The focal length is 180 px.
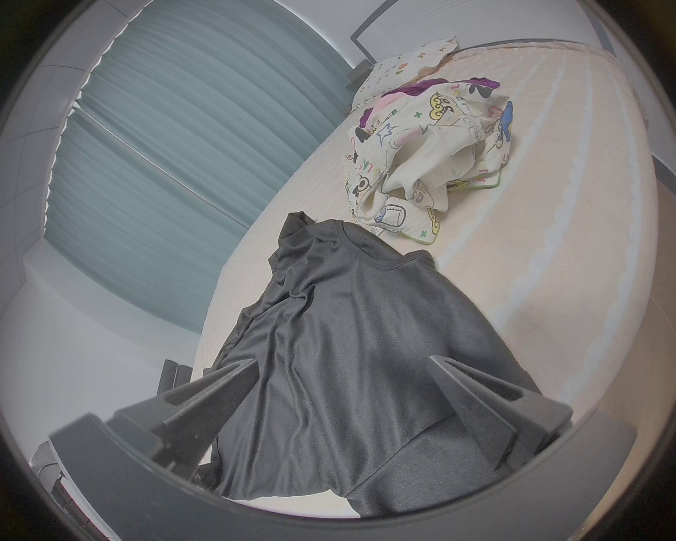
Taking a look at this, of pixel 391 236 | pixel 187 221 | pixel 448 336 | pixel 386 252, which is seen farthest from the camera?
pixel 187 221

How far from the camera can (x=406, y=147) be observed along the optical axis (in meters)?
0.145

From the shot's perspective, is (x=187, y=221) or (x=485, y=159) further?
(x=187, y=221)

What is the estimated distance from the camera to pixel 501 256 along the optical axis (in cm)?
12.3

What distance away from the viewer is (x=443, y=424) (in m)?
0.089

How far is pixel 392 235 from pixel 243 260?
31.36 inches

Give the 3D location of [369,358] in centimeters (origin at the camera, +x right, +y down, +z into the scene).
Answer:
(2.9, 8.0, 15.8)

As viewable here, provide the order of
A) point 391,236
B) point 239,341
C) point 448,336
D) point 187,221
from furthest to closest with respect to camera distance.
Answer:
1. point 187,221
2. point 239,341
3. point 391,236
4. point 448,336

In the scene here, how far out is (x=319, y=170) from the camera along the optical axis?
666 millimetres

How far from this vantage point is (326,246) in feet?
0.963

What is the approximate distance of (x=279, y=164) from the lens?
1354 mm

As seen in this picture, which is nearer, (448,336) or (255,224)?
(448,336)

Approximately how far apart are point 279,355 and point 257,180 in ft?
5.061

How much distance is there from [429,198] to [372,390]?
0.182m

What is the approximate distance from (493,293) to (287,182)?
125.7 cm

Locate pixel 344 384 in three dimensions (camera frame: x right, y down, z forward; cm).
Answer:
(0.6, 10.8, 15.8)

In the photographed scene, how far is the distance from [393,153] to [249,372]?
0.671ft

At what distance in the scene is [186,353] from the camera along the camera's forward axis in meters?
1.662

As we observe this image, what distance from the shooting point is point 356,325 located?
185 mm

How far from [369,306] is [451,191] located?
0.173 metres

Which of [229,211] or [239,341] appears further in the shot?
[229,211]

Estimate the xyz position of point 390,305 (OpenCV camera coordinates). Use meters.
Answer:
(0.051, 0.034, 0.173)

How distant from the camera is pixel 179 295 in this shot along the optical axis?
1647mm
